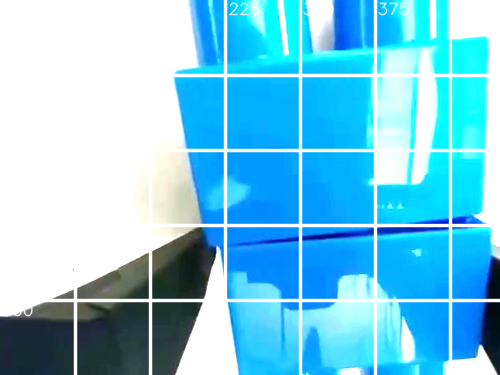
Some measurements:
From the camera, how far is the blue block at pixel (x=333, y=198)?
It's roughly 7.6 centimetres from the lens.
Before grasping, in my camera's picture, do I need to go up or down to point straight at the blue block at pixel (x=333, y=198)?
Looks like up.
